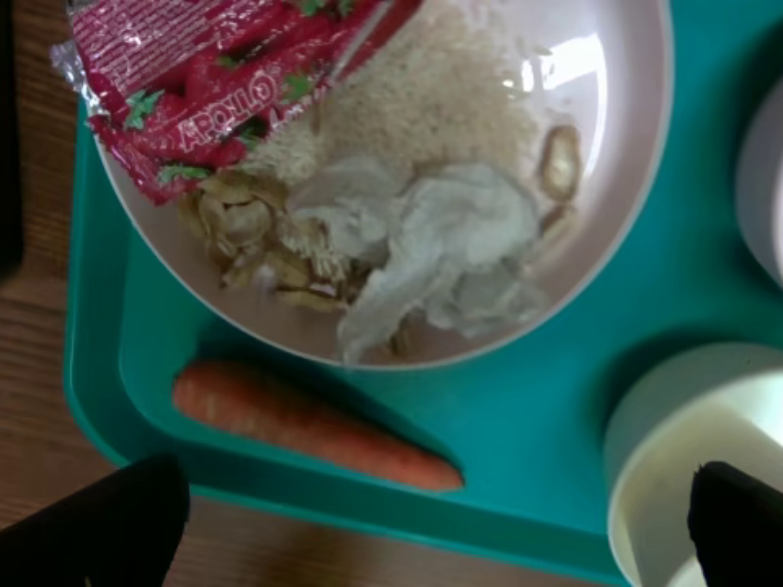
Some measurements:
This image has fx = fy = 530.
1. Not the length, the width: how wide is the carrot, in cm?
Roughly 2.1 cm
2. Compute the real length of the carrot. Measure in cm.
Roughly 12.5 cm
